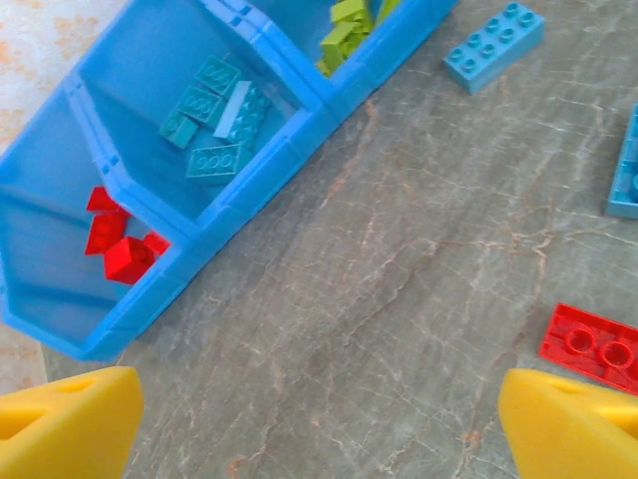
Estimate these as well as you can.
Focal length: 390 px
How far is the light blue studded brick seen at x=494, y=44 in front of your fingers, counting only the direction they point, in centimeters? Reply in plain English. In the gripper's forward direction, the gap from the tips to the light blue studded brick seen at x=494, y=44 measures 25.5 centimeters.
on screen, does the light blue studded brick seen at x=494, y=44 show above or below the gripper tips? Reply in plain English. In the camera image, the light blue studded brick seen at x=494, y=44 is above the gripper tips.
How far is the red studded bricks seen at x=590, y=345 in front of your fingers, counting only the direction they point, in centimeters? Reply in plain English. In the gripper's forward direction, the gap from the tips to the red studded bricks seen at x=590, y=345 measures 9.4 centimeters.
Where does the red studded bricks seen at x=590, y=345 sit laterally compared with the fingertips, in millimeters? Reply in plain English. In the left-right direction, the red studded bricks seen at x=590, y=345 is displaced from the claw by 144 millimeters to the right.
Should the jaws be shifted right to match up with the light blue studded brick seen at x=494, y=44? yes
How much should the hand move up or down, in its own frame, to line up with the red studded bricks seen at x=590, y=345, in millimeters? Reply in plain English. For the arm to point straight at the red studded bricks seen at x=590, y=345, its up/down shift in the gripper's frame is 68 millimeters down.
